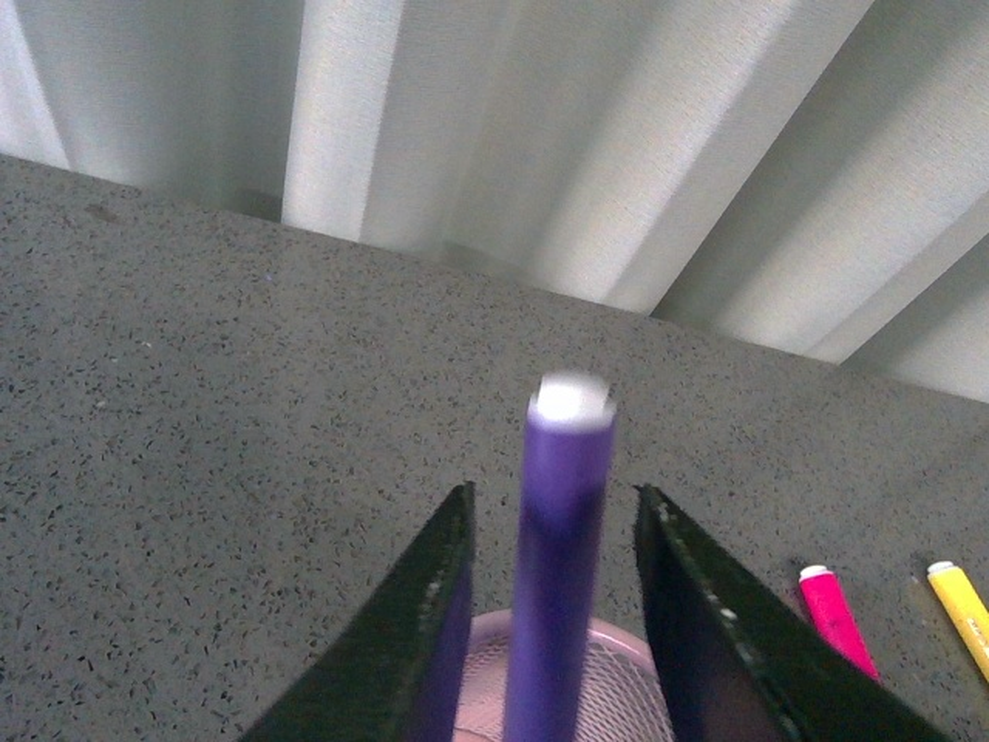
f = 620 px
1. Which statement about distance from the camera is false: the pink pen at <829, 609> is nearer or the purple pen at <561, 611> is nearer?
the pink pen is nearer
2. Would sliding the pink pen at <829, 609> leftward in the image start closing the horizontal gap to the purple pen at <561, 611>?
yes
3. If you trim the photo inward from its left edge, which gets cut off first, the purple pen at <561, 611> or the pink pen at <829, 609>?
the purple pen
